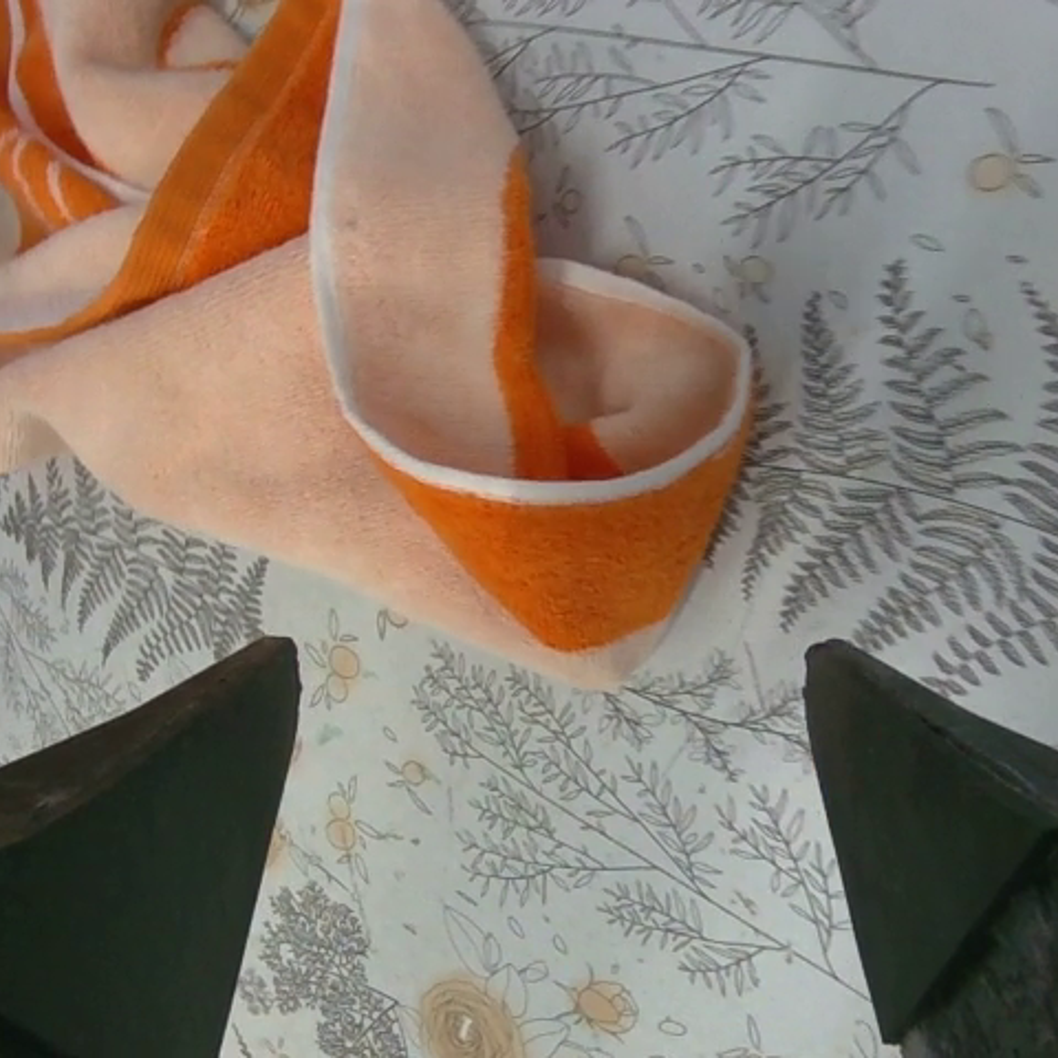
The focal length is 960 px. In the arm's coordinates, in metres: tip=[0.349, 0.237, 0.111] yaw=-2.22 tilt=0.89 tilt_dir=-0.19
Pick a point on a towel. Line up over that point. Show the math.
Towel: at (263, 318)
Spot straight below the gripper: (760, 567)
Error right in the picture ≈ -0.118 m
Error up in the picture ≈ 0.064 m
Picture right, in the arm's axes = (cos(yaw), sin(yaw)) = (cos(-2.22), sin(-2.22)) = (-0.605, -0.797)
Picture up, in the arm's axes = (-sin(yaw), cos(yaw)) = (0.797, -0.605)
Move = error right × picture right + error up × picture up = -0.118 × (-0.605, -0.797) + 0.064 × (0.797, -0.605) = (0.122, 0.055) m
Target = tip + move = (0.349, 0.237) + (0.122, 0.055) = (0.471, 0.292) m
Length of the move = √(0.122² + 0.055²) = 0.134 m
Lined up already (within 0.02 m)? 0.134 ≥ 0.02, so no
